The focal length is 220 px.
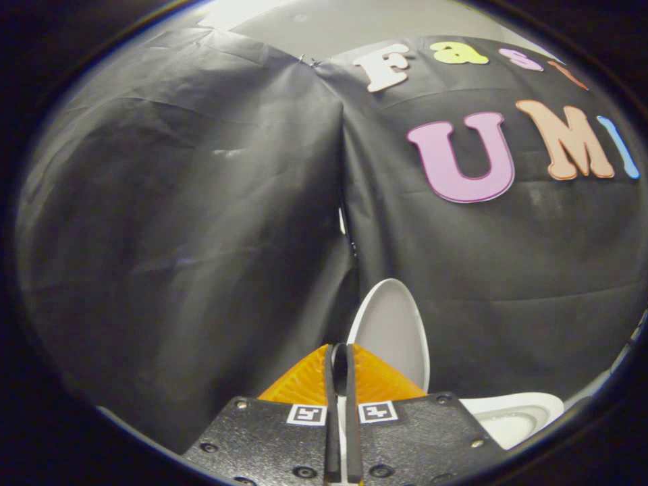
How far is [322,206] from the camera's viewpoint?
528 mm

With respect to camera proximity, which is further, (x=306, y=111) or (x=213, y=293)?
(x=306, y=111)

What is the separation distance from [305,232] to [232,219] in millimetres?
167

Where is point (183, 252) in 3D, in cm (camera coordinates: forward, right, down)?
(28.3, -21.7, 1.6)

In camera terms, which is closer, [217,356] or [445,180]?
[217,356]

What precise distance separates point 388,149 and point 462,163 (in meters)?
0.24

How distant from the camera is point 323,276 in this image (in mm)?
478

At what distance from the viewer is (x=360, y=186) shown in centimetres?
60.9

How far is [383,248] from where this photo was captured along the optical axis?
58.5 cm

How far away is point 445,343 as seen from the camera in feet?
1.60

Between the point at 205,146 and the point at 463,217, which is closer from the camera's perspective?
the point at 205,146

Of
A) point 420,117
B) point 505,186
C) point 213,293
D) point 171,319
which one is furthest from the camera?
point 420,117

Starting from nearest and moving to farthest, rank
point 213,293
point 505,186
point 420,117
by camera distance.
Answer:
point 213,293 → point 505,186 → point 420,117

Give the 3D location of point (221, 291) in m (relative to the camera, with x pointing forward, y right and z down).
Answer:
(0.307, -0.164, 0.086)

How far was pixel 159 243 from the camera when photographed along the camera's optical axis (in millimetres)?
258

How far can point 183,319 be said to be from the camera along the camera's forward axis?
25.2cm

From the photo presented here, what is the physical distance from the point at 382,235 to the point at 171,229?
1.670 ft

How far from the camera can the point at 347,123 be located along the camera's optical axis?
2.163ft

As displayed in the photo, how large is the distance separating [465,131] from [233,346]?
0.81 m

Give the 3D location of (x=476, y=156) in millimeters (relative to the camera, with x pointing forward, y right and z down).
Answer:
(446, 417, -285)

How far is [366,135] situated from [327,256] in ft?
1.62

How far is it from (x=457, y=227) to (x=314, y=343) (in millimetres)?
474

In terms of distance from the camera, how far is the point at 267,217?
15.78 inches
